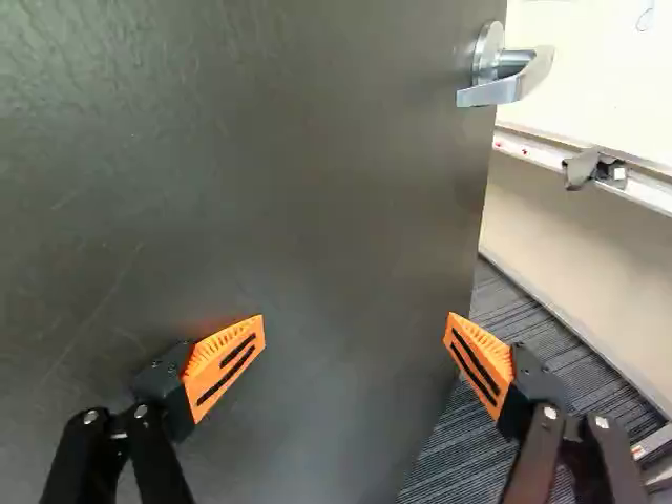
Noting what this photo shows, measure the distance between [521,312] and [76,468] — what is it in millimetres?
1378

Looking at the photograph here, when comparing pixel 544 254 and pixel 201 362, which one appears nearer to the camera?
pixel 201 362

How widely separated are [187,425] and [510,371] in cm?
15.5

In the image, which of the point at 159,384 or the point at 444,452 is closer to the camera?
the point at 159,384

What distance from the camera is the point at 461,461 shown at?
0.81 metres

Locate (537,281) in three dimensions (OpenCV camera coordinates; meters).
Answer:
(0.859, 0.086, 1.109)

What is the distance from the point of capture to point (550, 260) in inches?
40.17

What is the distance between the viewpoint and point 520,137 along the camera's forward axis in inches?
32.84

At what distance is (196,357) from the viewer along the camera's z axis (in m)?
0.13

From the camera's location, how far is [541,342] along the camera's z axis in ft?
3.31

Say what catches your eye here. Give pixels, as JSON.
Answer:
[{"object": "lever handle", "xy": [508, 79]}, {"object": "dark door", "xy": [295, 189]}]

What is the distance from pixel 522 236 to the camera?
1.13 meters

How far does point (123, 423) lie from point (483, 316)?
4.239 ft

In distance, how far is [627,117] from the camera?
55.2 centimetres

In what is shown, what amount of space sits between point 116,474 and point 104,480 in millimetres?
12

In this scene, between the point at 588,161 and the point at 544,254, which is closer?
the point at 588,161

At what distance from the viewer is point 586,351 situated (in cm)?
94.9

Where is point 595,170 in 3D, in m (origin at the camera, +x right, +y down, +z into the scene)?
(0.646, -0.237, 0.628)
